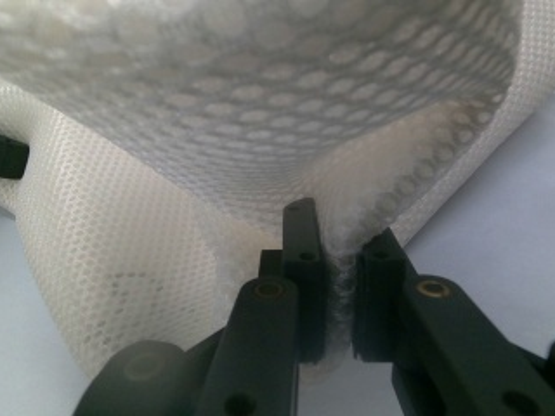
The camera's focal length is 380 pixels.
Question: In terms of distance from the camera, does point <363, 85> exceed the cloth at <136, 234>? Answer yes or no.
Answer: no

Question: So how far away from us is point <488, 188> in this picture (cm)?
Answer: ~17.7 centimeters

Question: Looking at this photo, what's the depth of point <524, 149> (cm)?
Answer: ~18.5 centimeters

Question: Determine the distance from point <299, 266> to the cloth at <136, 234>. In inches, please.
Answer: ~4.4 inches

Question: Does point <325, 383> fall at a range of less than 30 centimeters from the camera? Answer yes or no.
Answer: yes

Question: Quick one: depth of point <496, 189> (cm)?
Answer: ~17.5 centimeters

